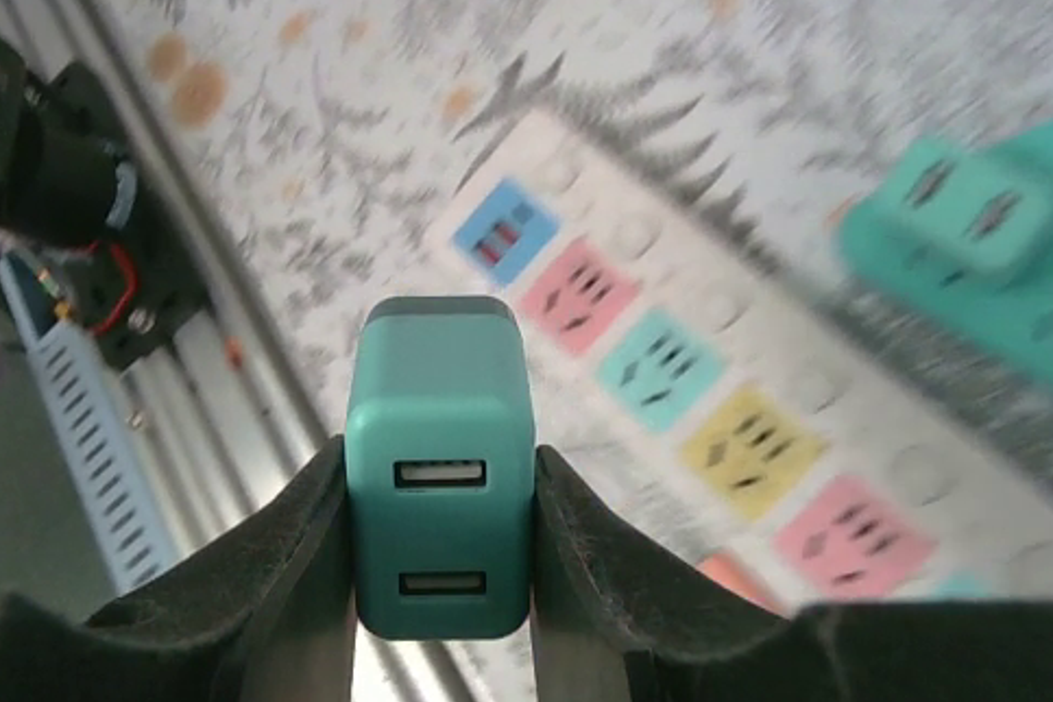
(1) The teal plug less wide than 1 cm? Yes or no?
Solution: no
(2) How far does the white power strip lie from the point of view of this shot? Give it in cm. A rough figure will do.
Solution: 29 cm
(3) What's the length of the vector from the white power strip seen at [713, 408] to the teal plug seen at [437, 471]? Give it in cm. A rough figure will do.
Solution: 20 cm
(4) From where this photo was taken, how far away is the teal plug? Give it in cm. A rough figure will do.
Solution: 12 cm
